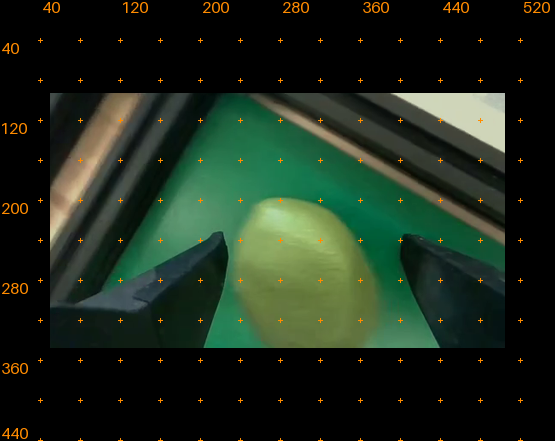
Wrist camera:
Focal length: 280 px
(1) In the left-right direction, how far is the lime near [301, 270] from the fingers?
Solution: left 0.7 centimeters
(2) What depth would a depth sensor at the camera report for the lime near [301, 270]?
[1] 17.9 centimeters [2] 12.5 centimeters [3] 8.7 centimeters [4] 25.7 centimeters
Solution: 3
